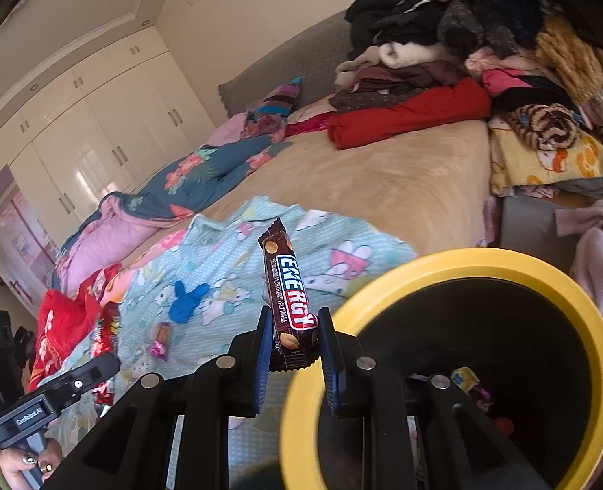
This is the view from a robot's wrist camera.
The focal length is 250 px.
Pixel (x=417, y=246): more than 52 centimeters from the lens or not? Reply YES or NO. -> NO.
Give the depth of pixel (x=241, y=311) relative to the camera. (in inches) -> It's roughly 12.5 inches from the lens.
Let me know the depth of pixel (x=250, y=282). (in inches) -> Depth: 14.0 inches.
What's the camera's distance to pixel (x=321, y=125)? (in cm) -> Around 109.9 centimeters.
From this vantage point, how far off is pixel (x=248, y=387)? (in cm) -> It's roughly 6.7 centimeters from the lens.
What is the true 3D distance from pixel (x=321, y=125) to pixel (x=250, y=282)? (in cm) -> I get 99.0 centimeters.
